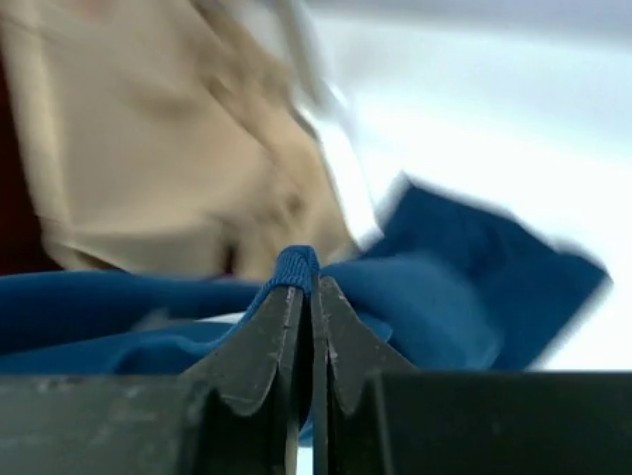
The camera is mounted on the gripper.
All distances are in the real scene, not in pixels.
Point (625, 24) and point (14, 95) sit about 63.9 centimetres from each other.
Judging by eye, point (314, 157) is 60.6 centimetres from the camera.
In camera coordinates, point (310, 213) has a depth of 58.2 centimetres.
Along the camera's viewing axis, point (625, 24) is 62.9 centimetres out.
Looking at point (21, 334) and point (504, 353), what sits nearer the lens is point (21, 334).
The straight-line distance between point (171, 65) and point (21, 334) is 42.3 centimetres.
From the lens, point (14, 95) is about 38.1 centimetres away.
